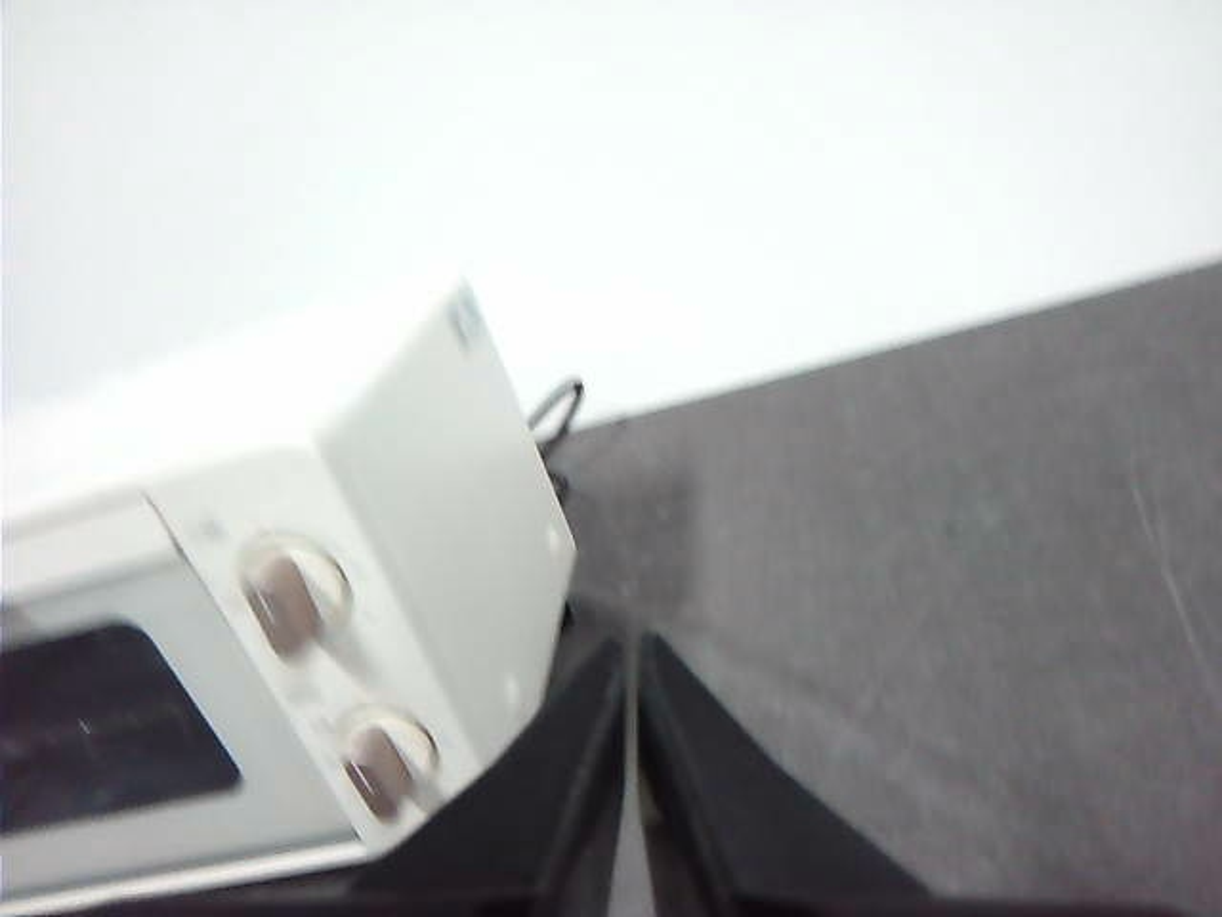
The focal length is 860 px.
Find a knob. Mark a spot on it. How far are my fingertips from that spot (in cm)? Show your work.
Where the fingertips would meet: at (633, 662), depth ≈ 12.3 cm
Knob: at (294, 583), depth ≈ 28.4 cm
Forward = object depth - fingertip depth = 28.4 - 12.3 = 16.1 cm
Right of the fingertips ≈ -11.0 cm
Down from the fingertips ≈ 1.2 cm
Straight-line distance = sqrt(forward^2 + right^2 + down^2) = sqrt(16.1^2 + (-11.0)^2 + 1.2^2) = 19.5 cm
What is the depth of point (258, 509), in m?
0.281
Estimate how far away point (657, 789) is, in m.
0.098
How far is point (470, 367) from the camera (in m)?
0.413
